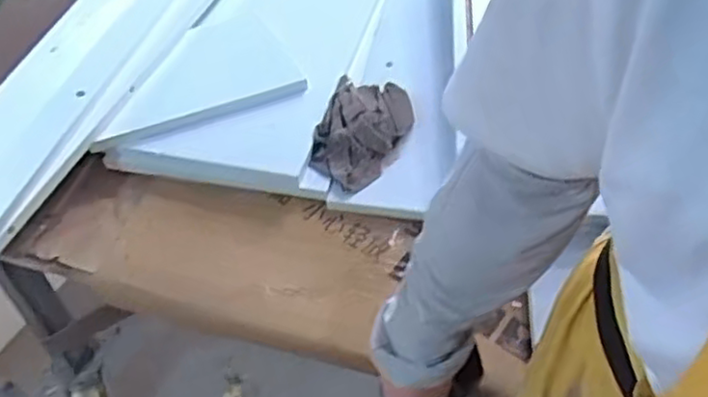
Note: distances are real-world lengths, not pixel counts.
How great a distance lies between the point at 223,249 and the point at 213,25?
0.437 meters

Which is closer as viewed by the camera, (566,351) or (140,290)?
(566,351)

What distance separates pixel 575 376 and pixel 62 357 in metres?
0.928

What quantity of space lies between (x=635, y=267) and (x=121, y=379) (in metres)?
1.198

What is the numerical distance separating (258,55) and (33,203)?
515 mm

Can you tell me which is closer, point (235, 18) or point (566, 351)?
point (566, 351)

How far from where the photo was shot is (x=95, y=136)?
2.883 ft

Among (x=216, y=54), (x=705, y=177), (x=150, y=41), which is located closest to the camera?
(x=705, y=177)

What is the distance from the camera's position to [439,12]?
1.082 m

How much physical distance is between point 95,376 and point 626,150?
1131mm

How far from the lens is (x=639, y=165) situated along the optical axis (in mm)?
257

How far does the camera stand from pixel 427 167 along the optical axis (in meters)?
0.864

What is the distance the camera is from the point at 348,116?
90.3cm

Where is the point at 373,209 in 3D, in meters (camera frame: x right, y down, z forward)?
(0.024, 0.014, 0.844)

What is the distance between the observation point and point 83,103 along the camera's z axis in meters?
0.880

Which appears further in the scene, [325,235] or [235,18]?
[235,18]

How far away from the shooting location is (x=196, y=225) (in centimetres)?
83.0

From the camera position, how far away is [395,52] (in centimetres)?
101.9

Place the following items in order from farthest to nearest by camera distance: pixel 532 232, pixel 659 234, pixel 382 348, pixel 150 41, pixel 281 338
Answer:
pixel 150 41 → pixel 281 338 → pixel 382 348 → pixel 532 232 → pixel 659 234

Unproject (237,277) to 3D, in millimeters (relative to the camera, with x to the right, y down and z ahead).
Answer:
(-135, 91, 798)

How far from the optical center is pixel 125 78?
0.936m

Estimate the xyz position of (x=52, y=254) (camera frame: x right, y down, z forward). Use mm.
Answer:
(-355, 66, 807)

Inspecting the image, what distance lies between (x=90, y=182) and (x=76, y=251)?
0.324 feet
